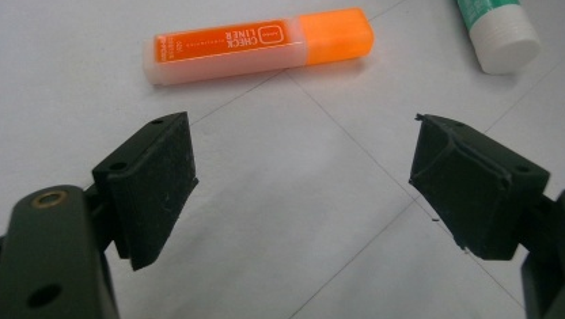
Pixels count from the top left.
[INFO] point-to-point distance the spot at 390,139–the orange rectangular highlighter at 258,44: 79 mm.
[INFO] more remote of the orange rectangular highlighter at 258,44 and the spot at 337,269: The orange rectangular highlighter at 258,44.
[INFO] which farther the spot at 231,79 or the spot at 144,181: The spot at 231,79.
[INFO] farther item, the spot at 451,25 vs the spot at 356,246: The spot at 451,25.
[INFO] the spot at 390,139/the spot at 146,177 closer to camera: The spot at 146,177.
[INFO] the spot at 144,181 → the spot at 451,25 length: 198 mm.
